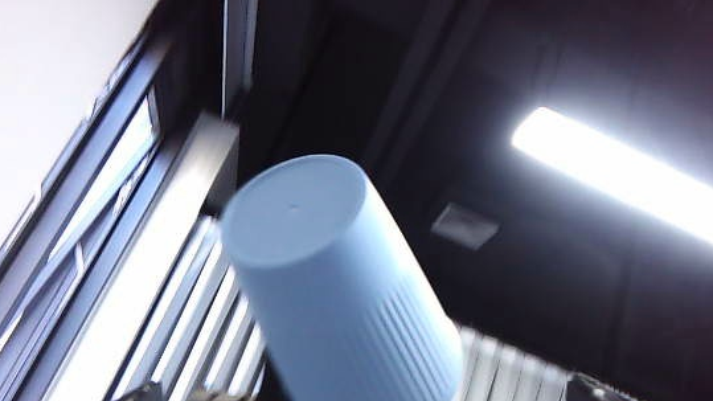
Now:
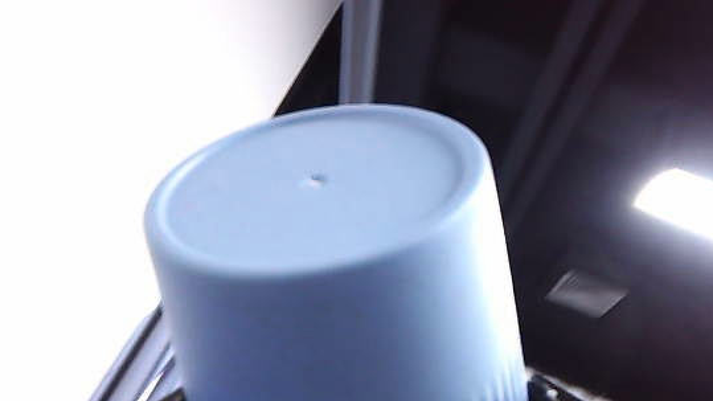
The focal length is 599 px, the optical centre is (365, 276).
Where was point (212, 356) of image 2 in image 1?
moved
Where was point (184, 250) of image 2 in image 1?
moved
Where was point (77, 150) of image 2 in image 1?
out of view
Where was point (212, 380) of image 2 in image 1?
moved
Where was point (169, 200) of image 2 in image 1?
moved
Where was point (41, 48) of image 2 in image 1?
out of view
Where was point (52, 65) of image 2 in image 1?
out of view
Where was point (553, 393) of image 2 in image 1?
on the gripper
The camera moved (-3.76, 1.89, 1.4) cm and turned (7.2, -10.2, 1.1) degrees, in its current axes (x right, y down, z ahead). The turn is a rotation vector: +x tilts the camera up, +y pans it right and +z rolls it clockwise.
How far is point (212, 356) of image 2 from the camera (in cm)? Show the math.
In image 1: it moved, so can't triangulate
Estimated depth: about 9.2 cm
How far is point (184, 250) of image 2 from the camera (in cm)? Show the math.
In image 1: it moved, so can't triangulate
Estimated depth: about 8.8 cm
